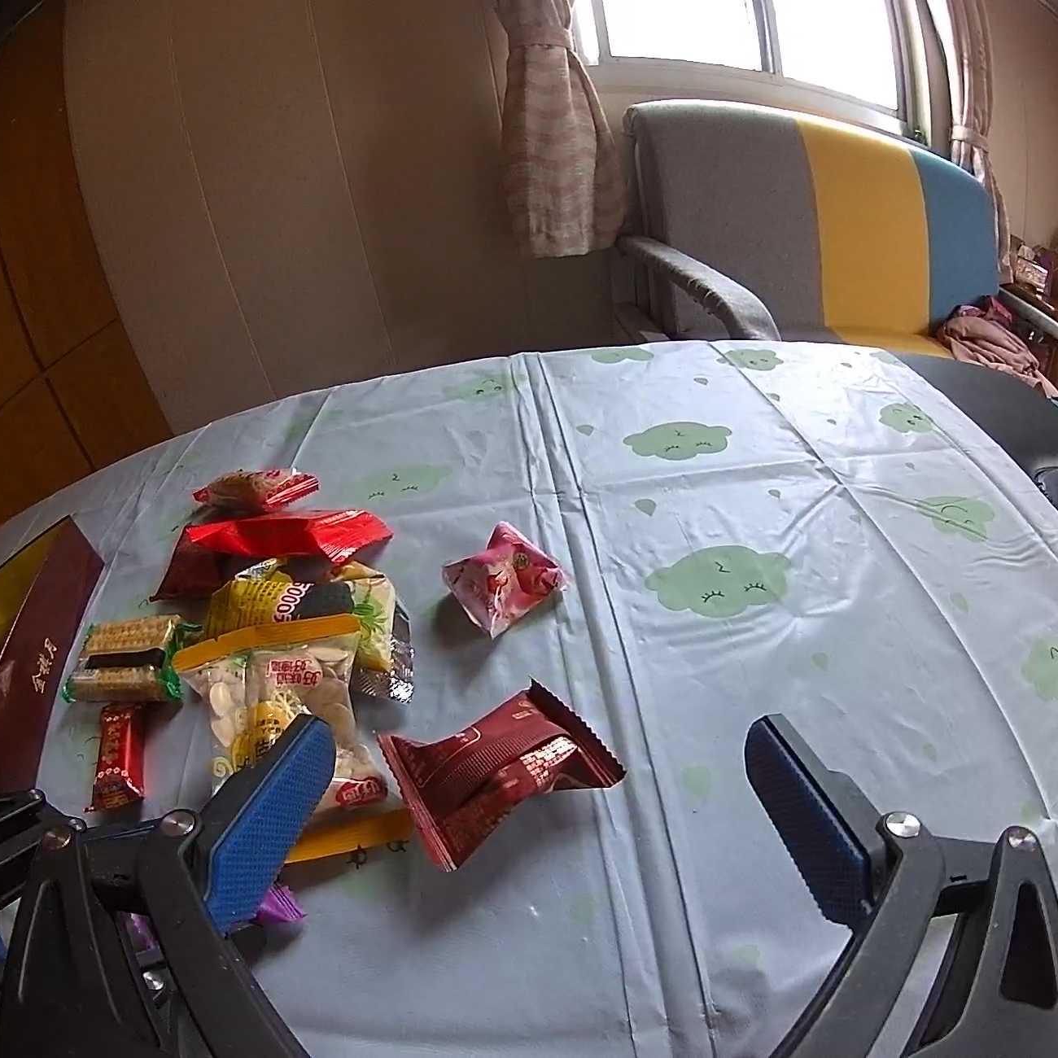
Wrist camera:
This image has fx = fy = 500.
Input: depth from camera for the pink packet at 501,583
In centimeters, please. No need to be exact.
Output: The depth is 21cm.
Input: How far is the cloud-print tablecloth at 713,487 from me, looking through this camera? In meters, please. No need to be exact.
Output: 0.27m, roughly.
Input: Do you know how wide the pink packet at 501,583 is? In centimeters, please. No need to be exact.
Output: Somewhere near 4cm.
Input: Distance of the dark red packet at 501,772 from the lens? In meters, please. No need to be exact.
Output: Roughly 0.14m.
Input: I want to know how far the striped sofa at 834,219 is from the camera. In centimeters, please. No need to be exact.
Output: Looks like 77cm.
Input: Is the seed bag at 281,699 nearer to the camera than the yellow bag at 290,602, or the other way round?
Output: That's the seed bag.
